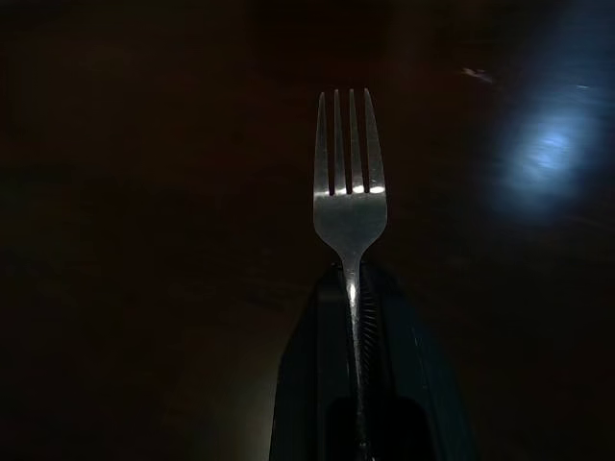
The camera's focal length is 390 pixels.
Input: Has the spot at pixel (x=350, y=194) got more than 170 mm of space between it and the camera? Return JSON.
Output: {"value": false}
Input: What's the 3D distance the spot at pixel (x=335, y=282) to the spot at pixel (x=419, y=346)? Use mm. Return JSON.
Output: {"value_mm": 24}
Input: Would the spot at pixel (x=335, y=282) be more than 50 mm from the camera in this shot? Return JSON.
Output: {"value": true}
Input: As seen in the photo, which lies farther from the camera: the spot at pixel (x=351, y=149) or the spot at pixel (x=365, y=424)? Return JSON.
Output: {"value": "spot at pixel (x=351, y=149)"}
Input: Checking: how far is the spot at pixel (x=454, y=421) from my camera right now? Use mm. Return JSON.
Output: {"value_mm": 65}
